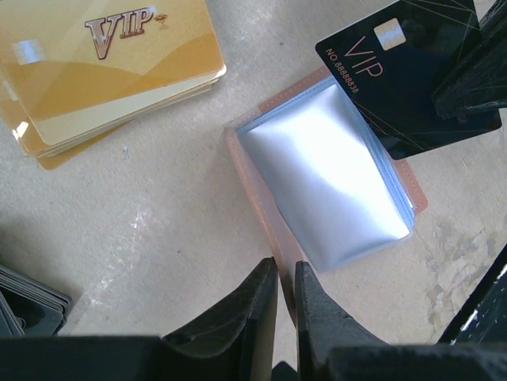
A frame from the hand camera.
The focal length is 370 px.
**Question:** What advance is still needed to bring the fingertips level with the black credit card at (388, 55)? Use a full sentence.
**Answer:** Measured along the approach axis, the fingertips are short of the black credit card at (388, 55) by 5.2 centimetres.

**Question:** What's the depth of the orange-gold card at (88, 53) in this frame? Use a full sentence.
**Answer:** Measured from the camera, the orange-gold card at (88, 53) is 15.3 centimetres away.

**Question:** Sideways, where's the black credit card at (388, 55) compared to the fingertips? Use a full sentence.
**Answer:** Centering the tool tip on the black credit card at (388, 55) calls for a sideways translation of 3.9 centimetres right.

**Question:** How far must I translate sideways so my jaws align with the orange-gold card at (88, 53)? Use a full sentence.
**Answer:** The left-right offset of the orange-gold card at (88, 53) with respect to the end effector is 8.3 centimetres left.

